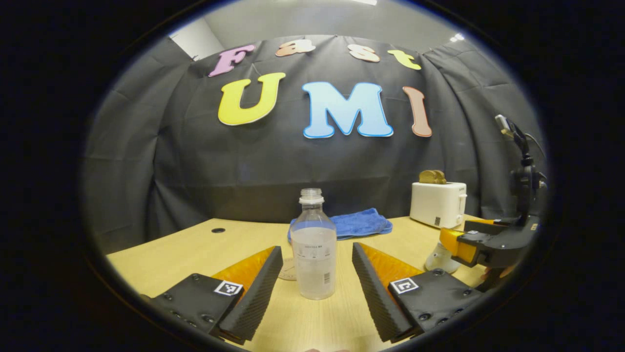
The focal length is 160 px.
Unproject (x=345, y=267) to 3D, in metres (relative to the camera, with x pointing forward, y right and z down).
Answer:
(0.301, 0.076, 0.228)

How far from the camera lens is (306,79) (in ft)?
1.992

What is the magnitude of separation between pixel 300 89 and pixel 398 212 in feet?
2.558

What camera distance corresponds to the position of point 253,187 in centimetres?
61.6

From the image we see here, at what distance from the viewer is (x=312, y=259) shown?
18.4 cm

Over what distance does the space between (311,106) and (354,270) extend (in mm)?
671

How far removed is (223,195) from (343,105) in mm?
709

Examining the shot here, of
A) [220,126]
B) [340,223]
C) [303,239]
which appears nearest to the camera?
[303,239]

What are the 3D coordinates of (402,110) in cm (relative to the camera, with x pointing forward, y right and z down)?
(59.5, 43.3, -37.9)

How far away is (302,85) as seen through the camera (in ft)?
1.994

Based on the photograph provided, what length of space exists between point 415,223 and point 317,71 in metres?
0.912

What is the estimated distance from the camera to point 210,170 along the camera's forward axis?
0.617 m

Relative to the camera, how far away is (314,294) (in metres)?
0.191

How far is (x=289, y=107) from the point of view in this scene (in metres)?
0.609

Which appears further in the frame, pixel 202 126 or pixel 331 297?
pixel 202 126

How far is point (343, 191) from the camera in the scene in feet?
2.007

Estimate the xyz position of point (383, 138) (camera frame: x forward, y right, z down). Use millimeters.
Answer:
(596, 301, -202)

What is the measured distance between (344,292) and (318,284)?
77mm

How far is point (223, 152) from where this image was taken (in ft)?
2.021

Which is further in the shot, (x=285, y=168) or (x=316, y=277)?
(x=285, y=168)

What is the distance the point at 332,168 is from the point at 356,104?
0.346 m

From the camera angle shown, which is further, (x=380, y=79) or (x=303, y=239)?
(x=380, y=79)

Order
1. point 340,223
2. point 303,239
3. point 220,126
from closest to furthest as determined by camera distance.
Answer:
1. point 303,239
2. point 340,223
3. point 220,126
